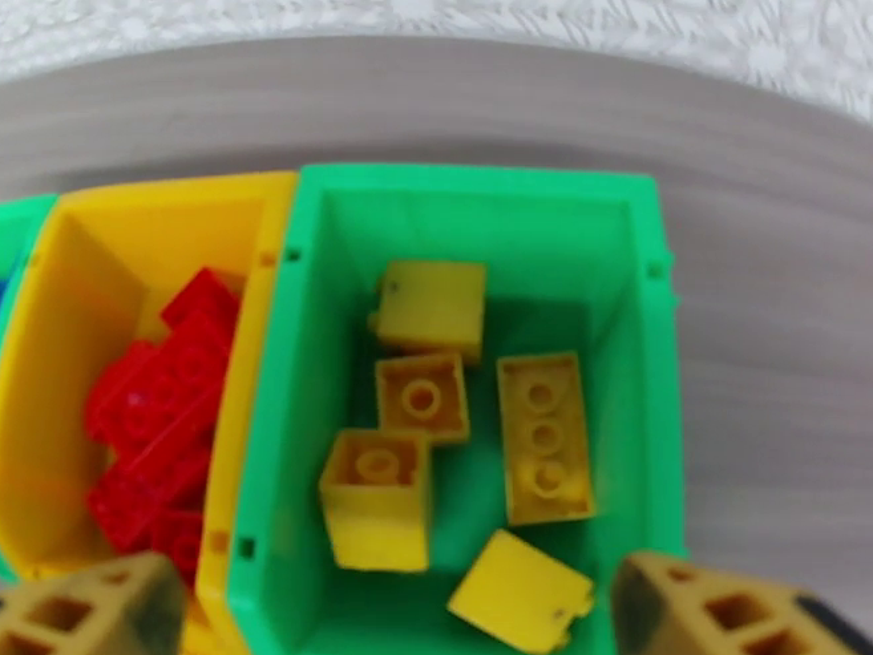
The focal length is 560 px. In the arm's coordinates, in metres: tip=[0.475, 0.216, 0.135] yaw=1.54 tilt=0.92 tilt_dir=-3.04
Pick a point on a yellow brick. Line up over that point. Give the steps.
Yellow brick: at (520, 595)
Where the gripper would land: (457, 579)
Error right in the picture: about 0.021 m
Error up in the picture: about -0.007 m
Picture right, in the arm's axes = (cos(yaw), sin(yaw)) = (cos(1.54), sin(1.54)) = (0.031, 1.000)
Picture up, in the arm's axes = (-sin(yaw), cos(yaw)) = (-1.000, 0.031)
Move = error right * picture right + error up * picture up = 0.021 * (0.031, 1.000) + (-0.007) * (-1.000, 0.031) = (0.008, 0.021) m
Goal = tip + move = (0.475, 0.216) + (0.008, 0.021) = (0.483, 0.237) m
Distance to move = sqrt(0.008^2 + 0.021^2) = 0.022 m
Lined up already (within 0.02 m)? 0.022 >= 0.02, so no
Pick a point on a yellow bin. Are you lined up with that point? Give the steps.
Yellow bin: at (117, 250)
Where the gripper would land: (457, 579)
Error right in the picture: about -0.149 m
Error up in the picture: about 0.133 m
Picture right, in the arm's axes = (cos(yaw), sin(yaw)) = (cos(1.54), sin(1.54)) = (0.031, 1.000)
Picture up, in the arm's axes = (-sin(yaw), cos(yaw)) = (-1.000, 0.031)
Move = error right * picture right + error up * picture up = -0.149 * (0.031, 1.000) + 0.133 * (-1.000, 0.031) = (-0.138, -0.145) m
Goal = tip + move = (0.475, 0.216) + (-0.138, -0.145) = (0.337, 0.071) m
Distance to move = sqrt((-0.138)^2 + (-0.145)^2) = 0.200 m
Lined up (within 0.02 m)? 0.200 >= 0.02, so no
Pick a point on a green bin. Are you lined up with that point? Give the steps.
Green bin: at (572, 245)
Where the gripper would land: (457, 579)
Error right in the picture: about 0.047 m
Error up in the picture: about 0.110 m
Picture right, in the arm's axes = (cos(yaw), sin(yaw)) = (cos(1.54), sin(1.54)) = (0.031, 1.000)
Picture up, in the arm's axes = (-sin(yaw), cos(yaw)) = (-1.000, 0.031)
Move = error right * picture right + error up * picture up = 0.047 * (0.031, 1.000) + 0.110 * (-1.000, 0.031) = (-0.109, 0.050) m
Goal = tip + move = (0.475, 0.216) + (-0.109, 0.050) = (0.366, 0.266) m
Distance to move = sqrt((-0.109)^2 + 0.050^2) = 0.120 m
Lined up (within 0.02 m)? 0.120 >= 0.02, so no
